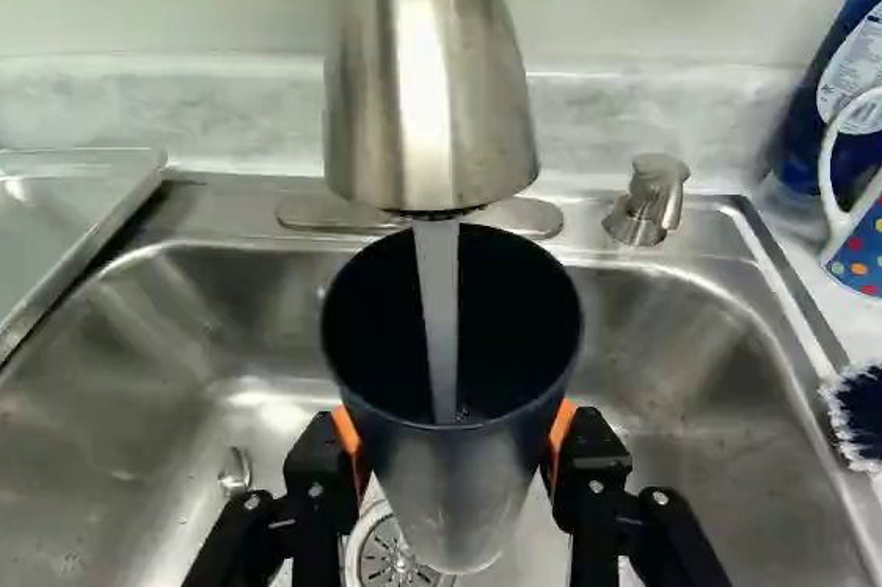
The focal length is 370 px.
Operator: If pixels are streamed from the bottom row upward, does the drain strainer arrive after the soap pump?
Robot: no
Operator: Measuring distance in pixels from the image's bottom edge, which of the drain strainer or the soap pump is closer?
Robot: the drain strainer
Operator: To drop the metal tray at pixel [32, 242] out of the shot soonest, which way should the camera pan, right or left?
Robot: right
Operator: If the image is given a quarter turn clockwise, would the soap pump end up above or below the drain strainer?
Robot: below
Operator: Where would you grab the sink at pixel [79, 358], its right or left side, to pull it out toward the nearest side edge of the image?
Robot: left
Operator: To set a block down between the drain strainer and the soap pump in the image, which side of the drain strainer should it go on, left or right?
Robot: right
